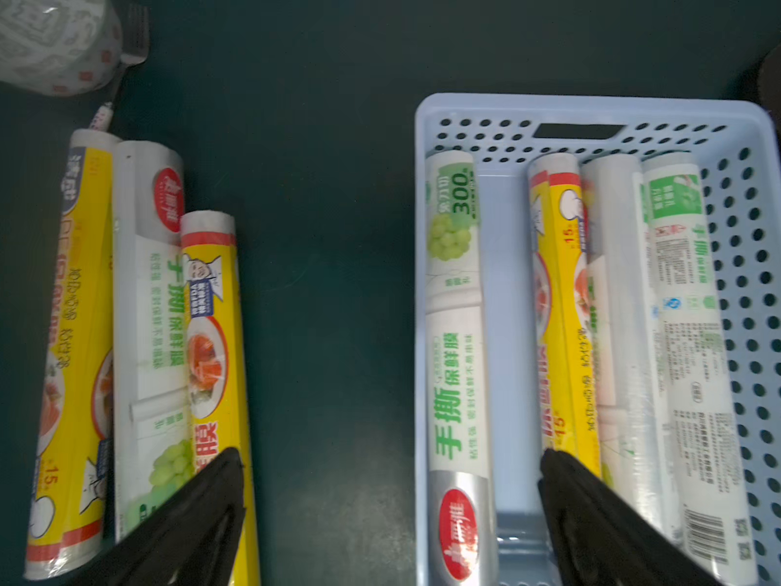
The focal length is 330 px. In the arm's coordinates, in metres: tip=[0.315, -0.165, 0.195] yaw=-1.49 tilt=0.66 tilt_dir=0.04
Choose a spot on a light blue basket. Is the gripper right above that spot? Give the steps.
Light blue basket: at (484, 125)
Going straight down, the gripper lands at: (390, 391)
Offset right in the image: about 0.070 m
Offset up in the image: about 0.187 m
Image right, in the arm's axes = (cos(yaw), sin(yaw)) = (cos(-1.49), sin(-1.49)) = (0.081, -0.997)
Image up, in the arm's axes = (-sin(yaw), cos(yaw)) = (0.997, 0.081)
Move = offset right * image right + offset up * image up = 0.070 * (0.081, -0.997) + 0.187 * (0.997, 0.081) = (0.192, -0.055) m
Target = tip + move = (0.315, -0.165) + (0.192, -0.055) = (0.507, -0.220) m
Length of the move = sqrt(0.192^2 + (-0.055)^2) = 0.200 m
Lined up (within 0.02 m)? 0.200 >= 0.02, so no
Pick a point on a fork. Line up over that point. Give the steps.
Fork: at (136, 43)
Going straight down, the gripper lands at: (390, 391)
Offset right in the image: about -0.240 m
Offset up in the image: about 0.298 m
Image right, in the arm's axes = (cos(yaw), sin(yaw)) = (cos(-1.49), sin(-1.49)) = (0.081, -0.997)
Image up, in the arm's axes = (-sin(yaw), cos(yaw)) = (0.997, 0.081)
Move = offset right * image right + offset up * image up = -0.240 * (0.081, -0.997) + 0.298 * (0.997, 0.081) = (0.278, 0.263) m
Target = tip + move = (0.315, -0.165) + (0.278, 0.263) = (0.593, 0.098) m
Length of the move = sqrt(0.278^2 + 0.263^2) = 0.383 m
Lined up before the move (within 0.02 m)? 0.383 >= 0.02, so no
